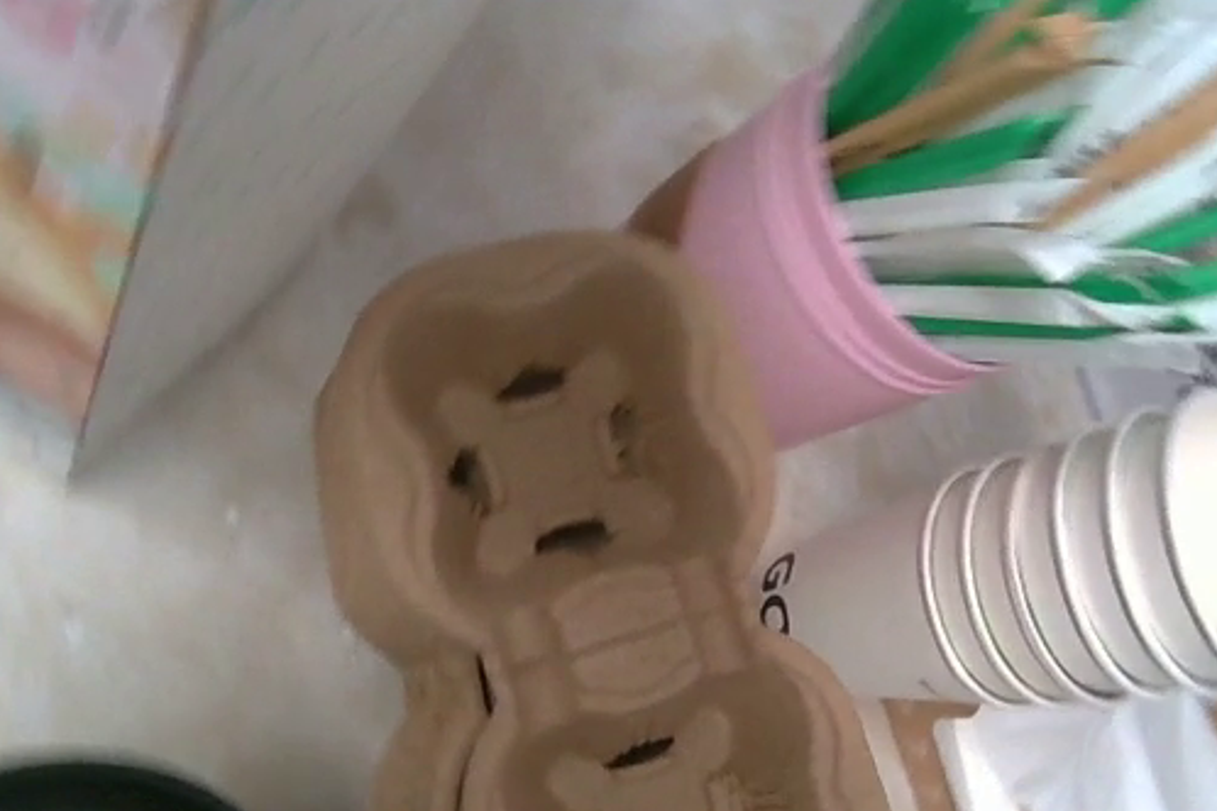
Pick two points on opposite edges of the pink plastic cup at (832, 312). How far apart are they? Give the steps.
Real size ≈ 9.4 cm
Opposite edges: (732, 136), (888, 409)
Size in pixels = sqrt((888 - 732)^2 + (409 - 136)^2) = 314 px
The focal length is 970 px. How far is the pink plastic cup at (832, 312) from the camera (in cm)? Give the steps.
Depth = focal length * real size / size in pixels = 970 * 9.4 / 314 = 29.0 cm
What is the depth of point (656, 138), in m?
0.432
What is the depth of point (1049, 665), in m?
0.290
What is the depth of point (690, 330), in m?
0.257
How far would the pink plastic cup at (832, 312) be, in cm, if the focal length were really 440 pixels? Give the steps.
Depth = focal length * real size / size in pixels = 440 * 9.4 / 314 = 13.2 cm
